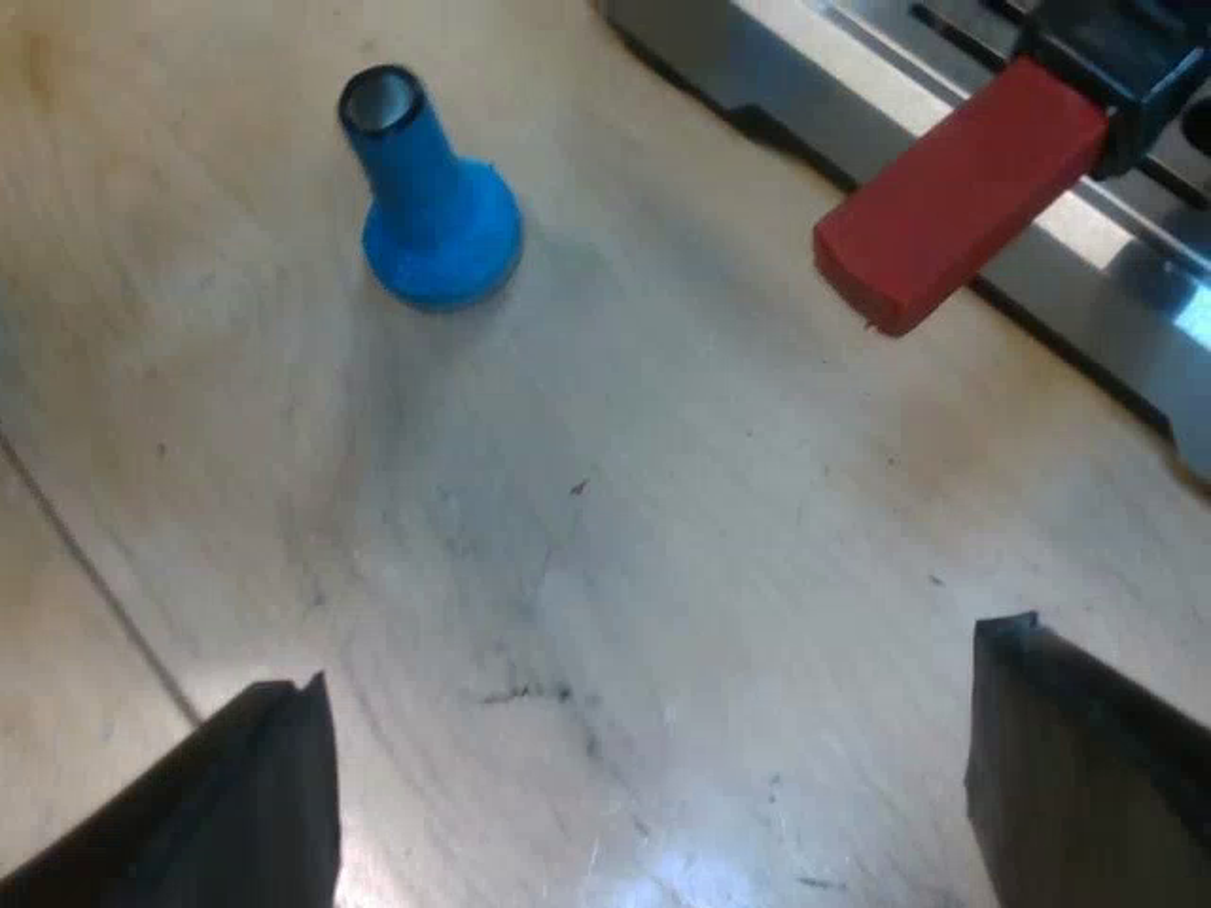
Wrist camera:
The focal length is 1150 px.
- Can you estimate how long the blue tamper seen at (438,199) is, in millimetres? No need to be exact.
- 72 millimetres.
- How far away from the viewer does the wooden table seen at (625,852) sit, in millimetres? No need to be exact.
- 301 millimetres.
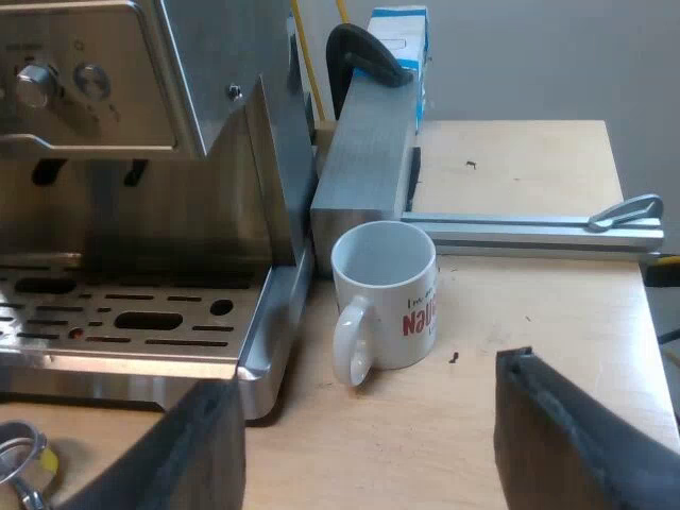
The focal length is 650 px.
- Can you estimate how long the white mug seen at (385,292) is, in millimetres? No need to be exact.
- 120 millimetres.
- How far away from the viewer does the white mug seen at (385,292) sit, in millimetres? No need to be exact.
- 477 millimetres.
